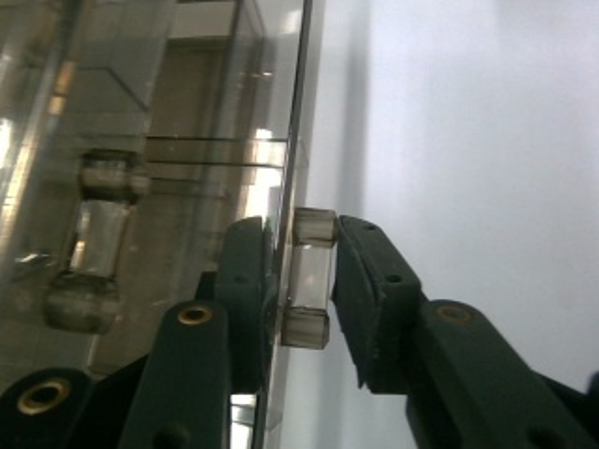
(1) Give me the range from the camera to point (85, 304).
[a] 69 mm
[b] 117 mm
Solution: a
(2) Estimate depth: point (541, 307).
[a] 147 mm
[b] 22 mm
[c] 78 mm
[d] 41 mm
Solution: a
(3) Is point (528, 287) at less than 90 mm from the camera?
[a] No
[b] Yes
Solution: a
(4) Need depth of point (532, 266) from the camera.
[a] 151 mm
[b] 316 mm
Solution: a
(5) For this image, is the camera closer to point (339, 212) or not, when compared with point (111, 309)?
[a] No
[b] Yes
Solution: a
